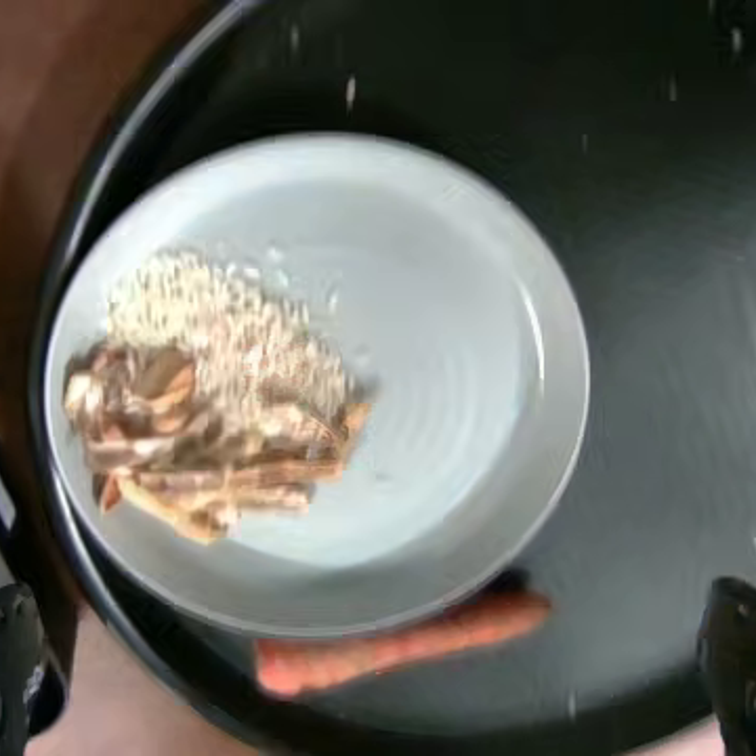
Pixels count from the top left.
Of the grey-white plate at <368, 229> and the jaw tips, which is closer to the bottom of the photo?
The jaw tips
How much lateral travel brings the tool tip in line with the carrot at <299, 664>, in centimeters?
3.2 centimeters left
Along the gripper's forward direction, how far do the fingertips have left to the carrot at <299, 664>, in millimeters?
Roughly 123 millimeters
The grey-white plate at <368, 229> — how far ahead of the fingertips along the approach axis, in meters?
Roughly 0.156 meters
